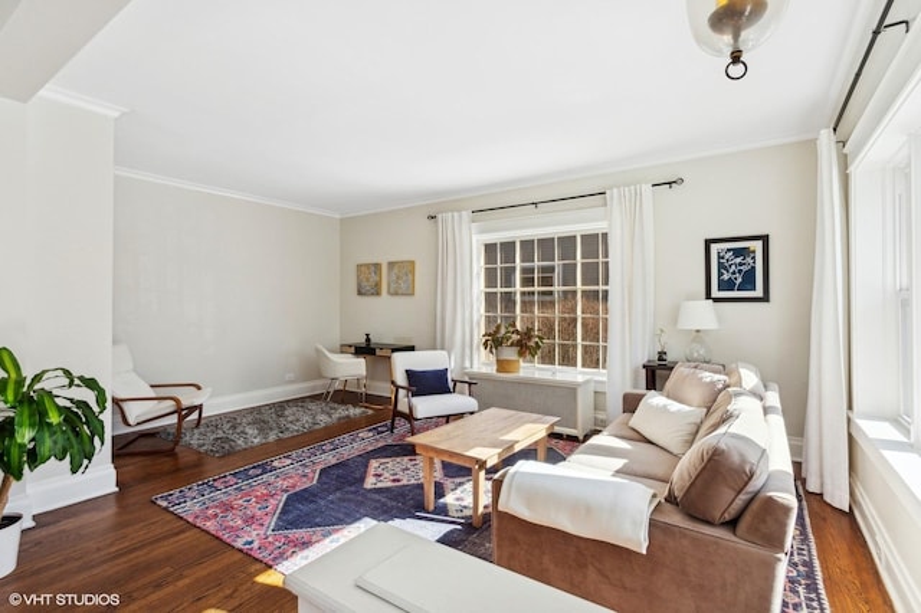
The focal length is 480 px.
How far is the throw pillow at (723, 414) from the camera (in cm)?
239.6
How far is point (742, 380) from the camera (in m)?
2.967
